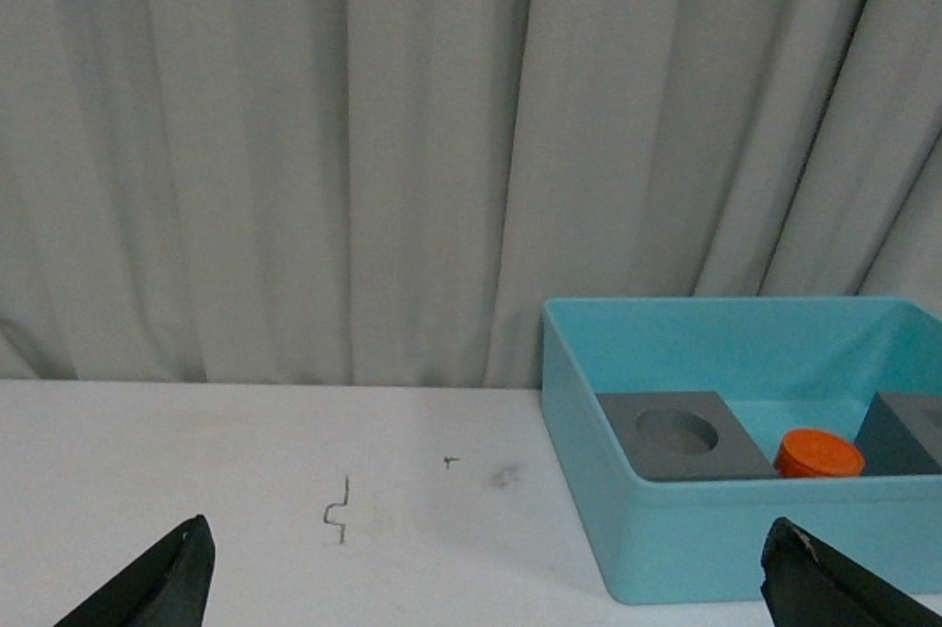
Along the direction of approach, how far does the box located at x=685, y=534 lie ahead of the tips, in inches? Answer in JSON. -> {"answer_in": 7.9}
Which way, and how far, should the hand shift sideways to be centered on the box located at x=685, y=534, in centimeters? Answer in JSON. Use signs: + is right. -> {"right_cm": 14.1}
